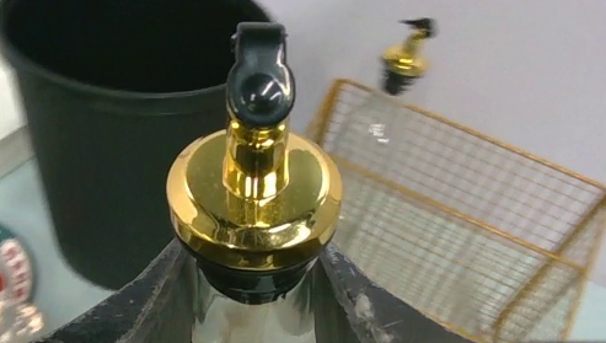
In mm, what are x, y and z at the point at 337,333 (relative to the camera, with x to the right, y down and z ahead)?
(6, 31, 100)

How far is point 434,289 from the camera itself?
2.114ft

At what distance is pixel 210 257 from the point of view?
4.09 inches

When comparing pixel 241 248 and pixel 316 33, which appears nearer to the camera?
pixel 241 248

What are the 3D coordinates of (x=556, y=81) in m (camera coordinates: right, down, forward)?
(0.279, -0.099, 0.614)

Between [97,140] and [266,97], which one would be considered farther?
[97,140]

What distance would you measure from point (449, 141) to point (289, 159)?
60.9cm

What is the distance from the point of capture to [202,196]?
4.09 inches

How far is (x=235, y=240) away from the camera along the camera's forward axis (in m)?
0.101

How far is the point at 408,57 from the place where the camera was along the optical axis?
1.371 feet

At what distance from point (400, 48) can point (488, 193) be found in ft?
1.197

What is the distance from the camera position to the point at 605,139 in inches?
24.89

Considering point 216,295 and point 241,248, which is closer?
point 241,248

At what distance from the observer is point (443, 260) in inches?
27.03

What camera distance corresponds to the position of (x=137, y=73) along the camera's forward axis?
1.880ft

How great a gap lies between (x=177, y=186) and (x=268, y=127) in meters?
0.029

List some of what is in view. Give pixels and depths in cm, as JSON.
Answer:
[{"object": "bottle", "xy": [257, 183], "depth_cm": 10.0}]

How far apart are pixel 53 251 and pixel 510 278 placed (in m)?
0.554
